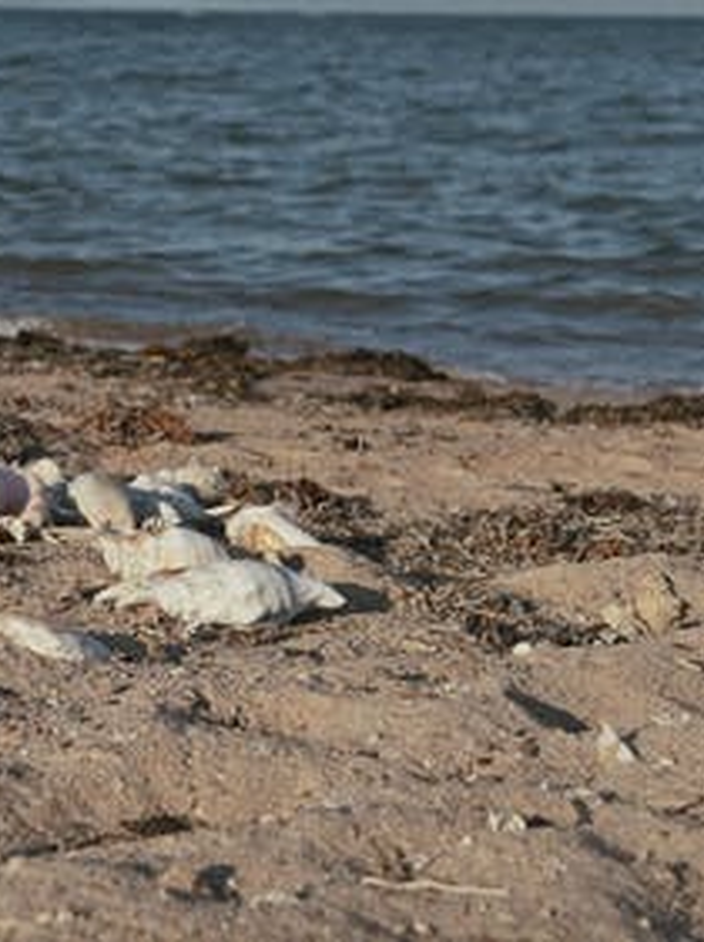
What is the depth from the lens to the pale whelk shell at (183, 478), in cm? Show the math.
Opposite edges: (144, 473), (221, 501)
Real span across the view ≈ 25.2 cm
Span in the image = √((221 - 144)² + (501 - 473)²) = 82 px
Focal length ≈ 1950 px
Depth = focal length × real span / span in the image = 1950 × 25.2 / 82 = 599.3 cm
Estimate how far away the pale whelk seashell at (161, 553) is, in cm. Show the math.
Opposite edges: (101, 558), (225, 547)
Real span across the view ≈ 32.0 cm
Span in the image = √((225 - 101)² + (558 - 547)²) = 124 px
Depth = focal length × real span / span in the image = 1950 × 32.0 / 124 = 503.2 cm
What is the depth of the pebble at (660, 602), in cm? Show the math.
Opposite edges: (642, 577), (673, 627)
Real span across the view ≈ 15.0 cm
Span in the image = √((673 - 642)² + (627 - 577)²) = 59 px
Depth = focal length × real span / span in the image = 1950 × 15.0 / 59 = 495.8 cm
